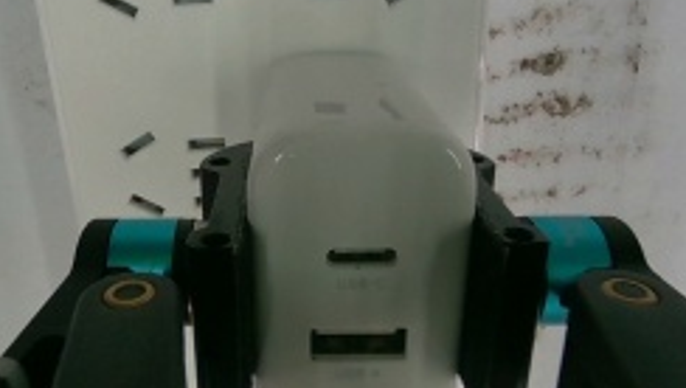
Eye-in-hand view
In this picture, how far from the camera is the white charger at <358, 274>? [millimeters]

85 millimetres

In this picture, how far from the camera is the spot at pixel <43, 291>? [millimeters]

169 millimetres

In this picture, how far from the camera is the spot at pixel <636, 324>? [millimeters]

69 millimetres

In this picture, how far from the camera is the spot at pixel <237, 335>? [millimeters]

81 millimetres

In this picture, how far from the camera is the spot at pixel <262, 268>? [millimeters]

84 millimetres

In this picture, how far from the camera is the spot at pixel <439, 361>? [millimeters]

92 millimetres

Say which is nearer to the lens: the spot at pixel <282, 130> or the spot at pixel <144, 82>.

the spot at pixel <282, 130>

